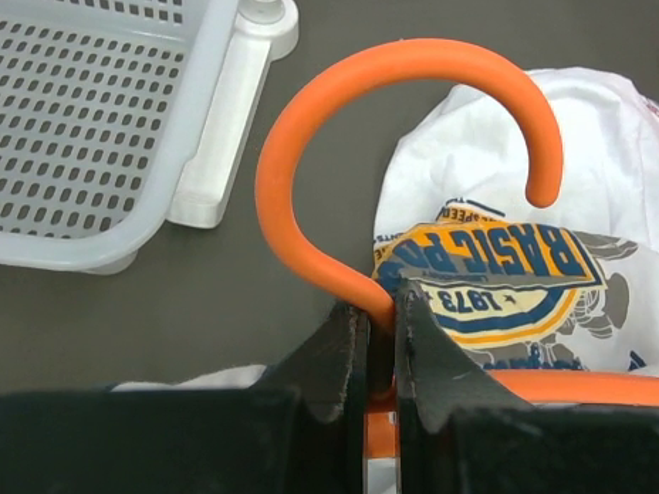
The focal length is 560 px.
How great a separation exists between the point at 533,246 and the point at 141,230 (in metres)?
0.213

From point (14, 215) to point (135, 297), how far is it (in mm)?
90

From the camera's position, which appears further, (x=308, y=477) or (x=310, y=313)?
(x=310, y=313)

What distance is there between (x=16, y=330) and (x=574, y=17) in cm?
50.9

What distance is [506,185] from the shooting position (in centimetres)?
36.1

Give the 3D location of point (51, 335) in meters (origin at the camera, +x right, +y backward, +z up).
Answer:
(-0.153, -0.323, -0.049)

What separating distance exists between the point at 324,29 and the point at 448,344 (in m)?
0.405

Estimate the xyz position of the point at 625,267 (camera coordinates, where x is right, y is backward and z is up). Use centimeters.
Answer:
(17.7, -31.6, -1.3)

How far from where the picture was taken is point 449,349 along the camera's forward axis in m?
0.094

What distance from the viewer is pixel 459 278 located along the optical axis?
0.947 feet

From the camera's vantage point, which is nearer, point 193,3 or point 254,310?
point 254,310

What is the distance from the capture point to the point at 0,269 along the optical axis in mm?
336

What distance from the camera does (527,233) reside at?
324 millimetres

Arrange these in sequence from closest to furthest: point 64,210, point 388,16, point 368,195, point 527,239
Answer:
point 527,239
point 64,210
point 368,195
point 388,16

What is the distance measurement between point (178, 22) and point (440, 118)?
207 millimetres

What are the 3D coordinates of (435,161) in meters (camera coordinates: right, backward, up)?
(0.073, -0.373, 0.059)

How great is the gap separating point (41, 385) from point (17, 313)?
45mm

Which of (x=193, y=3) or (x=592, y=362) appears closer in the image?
(x=592, y=362)

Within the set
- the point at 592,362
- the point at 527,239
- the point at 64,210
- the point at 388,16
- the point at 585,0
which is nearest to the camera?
the point at 592,362

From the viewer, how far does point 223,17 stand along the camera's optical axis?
301mm

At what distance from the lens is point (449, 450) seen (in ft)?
0.111

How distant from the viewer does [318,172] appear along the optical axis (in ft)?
1.272

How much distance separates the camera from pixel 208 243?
35.6 cm
